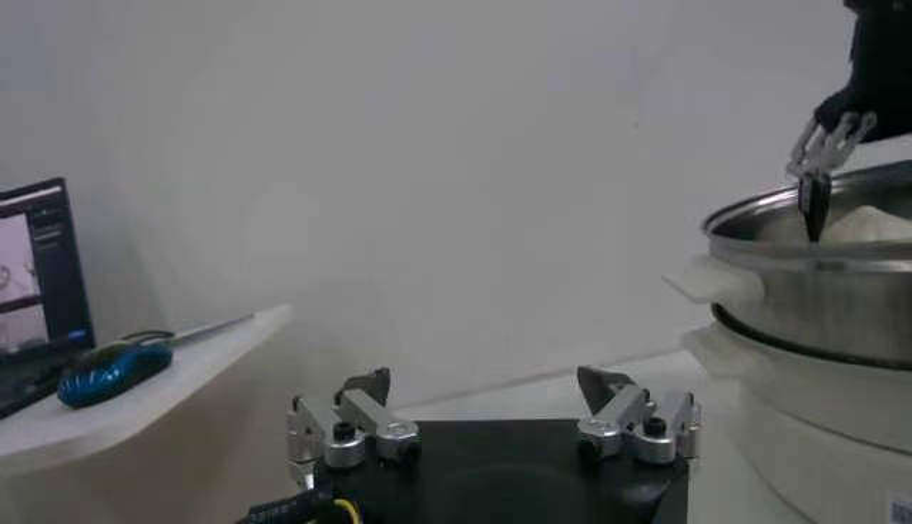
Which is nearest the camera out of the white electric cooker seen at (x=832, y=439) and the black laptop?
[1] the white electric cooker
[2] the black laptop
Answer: [1]
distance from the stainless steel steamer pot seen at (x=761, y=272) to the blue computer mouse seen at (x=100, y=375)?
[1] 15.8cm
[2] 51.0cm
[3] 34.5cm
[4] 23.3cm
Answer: [2]
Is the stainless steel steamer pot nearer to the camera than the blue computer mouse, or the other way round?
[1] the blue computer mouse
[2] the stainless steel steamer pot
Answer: [2]
